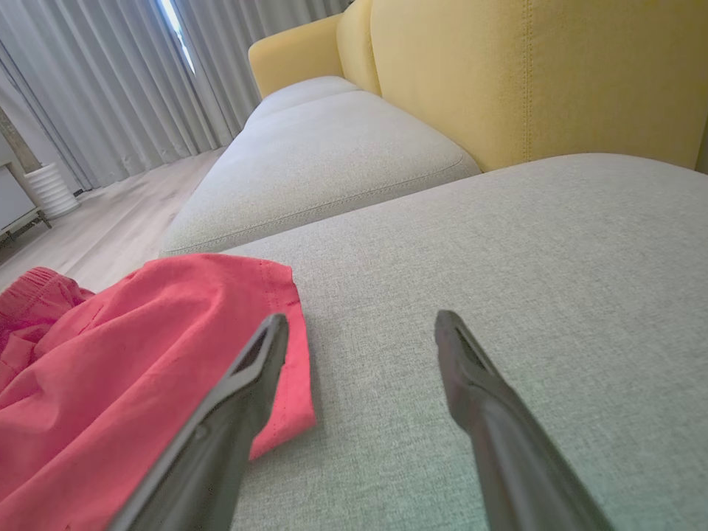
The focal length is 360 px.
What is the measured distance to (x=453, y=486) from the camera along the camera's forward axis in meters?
0.132

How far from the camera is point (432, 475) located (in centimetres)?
13.8

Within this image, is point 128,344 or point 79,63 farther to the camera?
point 79,63

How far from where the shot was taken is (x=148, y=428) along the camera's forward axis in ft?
0.523

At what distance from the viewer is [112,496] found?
0.145 metres

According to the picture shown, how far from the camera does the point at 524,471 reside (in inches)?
2.33

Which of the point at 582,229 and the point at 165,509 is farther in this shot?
the point at 582,229

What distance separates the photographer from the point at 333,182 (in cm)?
58.0

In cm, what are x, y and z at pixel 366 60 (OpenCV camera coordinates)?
(4.9, -82.1, 151.6)

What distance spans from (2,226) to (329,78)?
7.190 feet

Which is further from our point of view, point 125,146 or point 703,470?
point 125,146

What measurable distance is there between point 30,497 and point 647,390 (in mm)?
265

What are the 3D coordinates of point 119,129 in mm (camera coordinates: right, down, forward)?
(-2112, -1222, 3337)

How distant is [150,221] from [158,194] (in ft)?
1.975

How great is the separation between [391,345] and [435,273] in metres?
0.070

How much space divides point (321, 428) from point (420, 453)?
4.7 cm

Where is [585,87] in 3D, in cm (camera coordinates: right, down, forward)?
(29.7, -22.9, 47.5)

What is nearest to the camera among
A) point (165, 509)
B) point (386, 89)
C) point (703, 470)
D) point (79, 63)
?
point (165, 509)

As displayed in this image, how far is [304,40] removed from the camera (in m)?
2.441

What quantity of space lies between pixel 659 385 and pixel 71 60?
420.2cm

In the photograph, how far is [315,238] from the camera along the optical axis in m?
0.355

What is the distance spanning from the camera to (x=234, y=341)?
0.186 m

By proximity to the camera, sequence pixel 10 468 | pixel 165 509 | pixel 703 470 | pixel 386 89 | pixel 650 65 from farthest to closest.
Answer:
pixel 386 89
pixel 650 65
pixel 10 468
pixel 703 470
pixel 165 509
